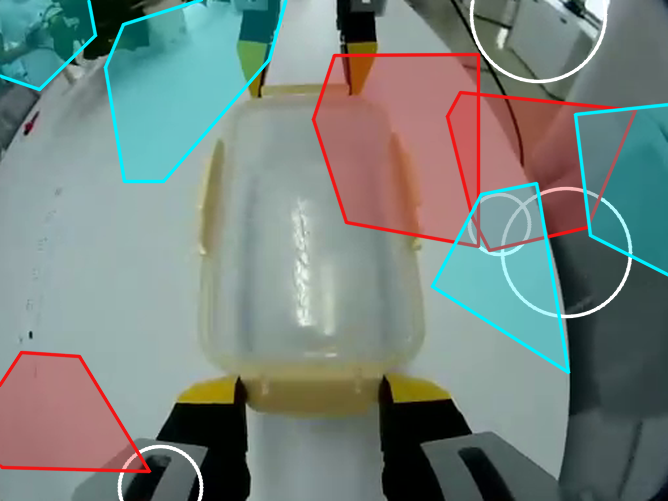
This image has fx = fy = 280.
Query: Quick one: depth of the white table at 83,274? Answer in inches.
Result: 7.8 inches, roughly.
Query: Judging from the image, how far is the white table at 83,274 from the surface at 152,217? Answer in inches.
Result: Estimated: 4.2 inches.
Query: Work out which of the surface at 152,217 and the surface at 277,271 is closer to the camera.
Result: Closer: the surface at 277,271
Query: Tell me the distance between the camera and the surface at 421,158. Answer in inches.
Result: Maybe 9.7 inches.
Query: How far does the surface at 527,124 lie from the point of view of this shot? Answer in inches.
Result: That's 55.7 inches.
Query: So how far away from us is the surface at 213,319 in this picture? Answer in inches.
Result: That's 7.2 inches.
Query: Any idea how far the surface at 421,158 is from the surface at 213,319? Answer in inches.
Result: 9.0 inches
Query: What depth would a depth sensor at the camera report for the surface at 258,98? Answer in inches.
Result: The surface at 258,98 sits about 7.0 inches away.
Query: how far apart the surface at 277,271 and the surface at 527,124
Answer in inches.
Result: Close to 80.2 inches.
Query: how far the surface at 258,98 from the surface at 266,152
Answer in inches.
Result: Just about 1.8 inches.
